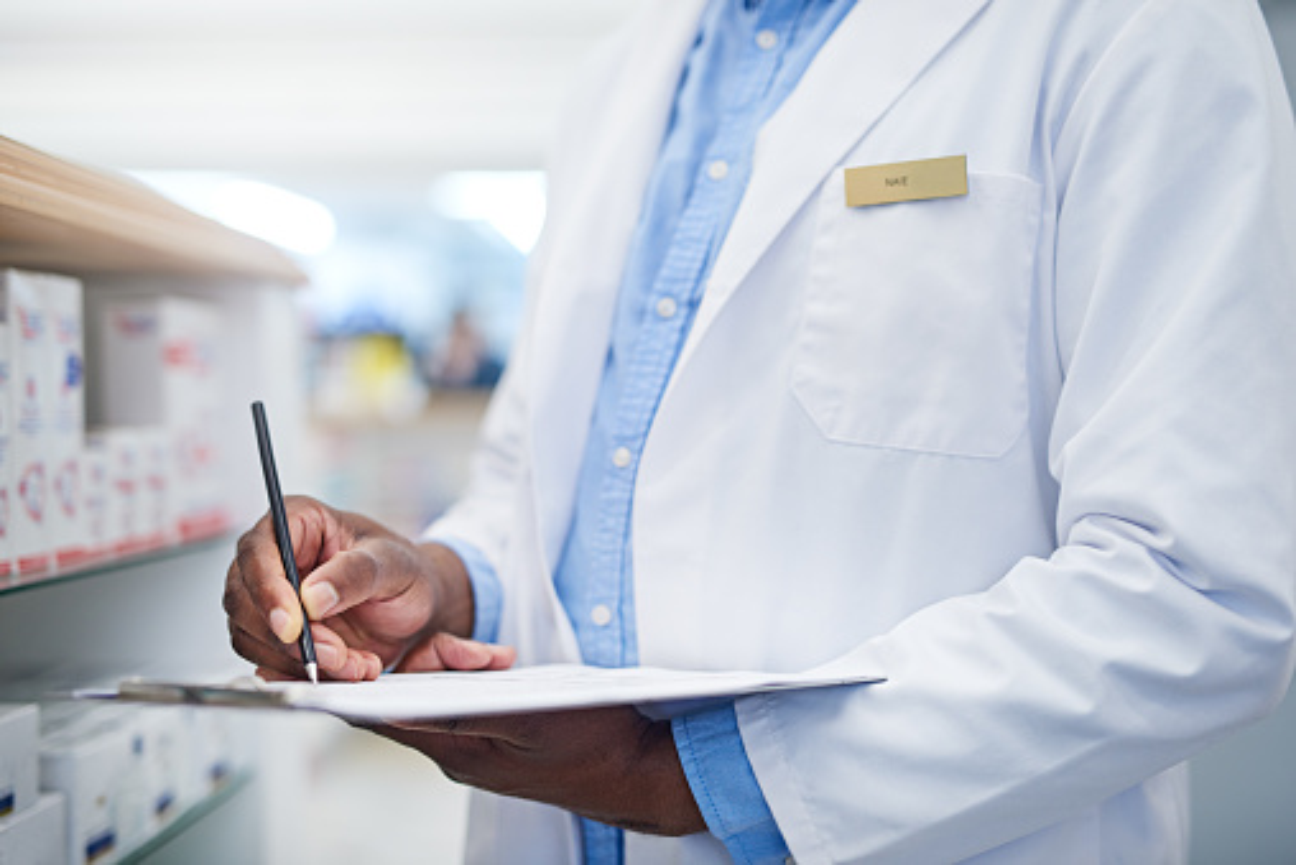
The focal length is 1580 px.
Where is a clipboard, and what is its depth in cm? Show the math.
Position in the image: (486, 695)
Endpoints: (72, 695), (883, 680)
Size in pixels = √((883 − 72)² + (695 − 680)²) = 811 px
True size ≈ 31.9 cm
Depth = focal length × true size ÷ size in pixels = 1580 × 31.9 ÷ 811 = 62.1 cm
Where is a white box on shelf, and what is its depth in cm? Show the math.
Position in the image: (67, 419)
Endpoints: (65, 279), (67, 567)
Size in pixels = √((67 − 65)² + (567 − 279)²) = 288 px
True size ≈ 15.3 cm
Depth = focal length × true size ÷ size in pixels = 1580 × 15.3 ÷ 288 = 83.9 cm
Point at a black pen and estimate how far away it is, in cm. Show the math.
Position in the image: (284, 534)
Endpoints: (256, 401), (315, 682)
Size in pixels = √((315 − 256)² + (682 − 401)²) = 287 px
True size ≈ 13.0 cm
Depth = focal length × true size ÷ size in pixels = 1580 × 13.0 ÷ 287 = 71.6 cm
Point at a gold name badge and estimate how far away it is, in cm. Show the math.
Position in the image: (906, 182)
Endpoints: (848, 190), (965, 174)
Size in pixels = √((965 − 848)² + (190 − 174)²) = 118 px
True size ≈ 5.6 cm
Depth = focal length × true size ÷ size in pixels = 1580 × 5.6 ÷ 118 = 75.0 cm
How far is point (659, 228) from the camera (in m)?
0.874
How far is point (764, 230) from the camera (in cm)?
78.0
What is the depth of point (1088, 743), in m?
0.665
